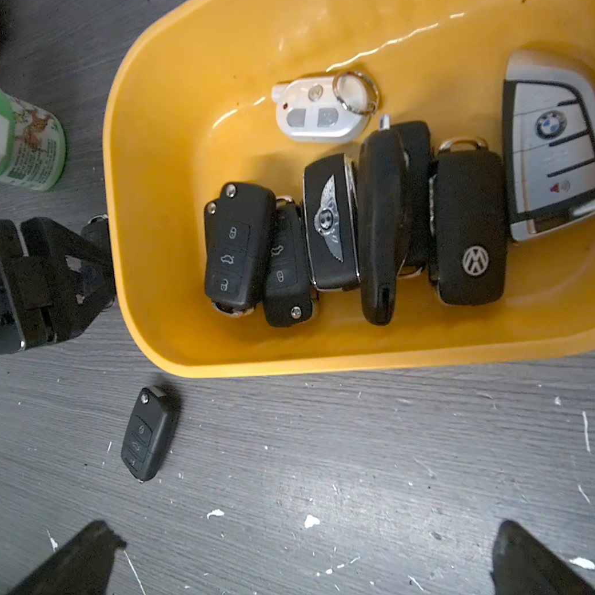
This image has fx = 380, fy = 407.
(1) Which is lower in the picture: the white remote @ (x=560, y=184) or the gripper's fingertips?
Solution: The gripper's fingertips
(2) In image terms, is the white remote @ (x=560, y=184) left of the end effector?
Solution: Nope
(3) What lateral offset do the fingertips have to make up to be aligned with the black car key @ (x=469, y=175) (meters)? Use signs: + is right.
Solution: +0.07
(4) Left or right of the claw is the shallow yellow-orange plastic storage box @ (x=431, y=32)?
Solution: right
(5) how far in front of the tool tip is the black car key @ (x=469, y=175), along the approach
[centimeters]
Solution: 11
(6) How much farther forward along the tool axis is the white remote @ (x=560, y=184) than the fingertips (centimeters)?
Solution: 10
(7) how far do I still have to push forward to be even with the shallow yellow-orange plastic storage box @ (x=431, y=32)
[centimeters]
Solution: 16
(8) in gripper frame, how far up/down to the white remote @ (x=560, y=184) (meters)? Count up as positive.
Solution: +0.06
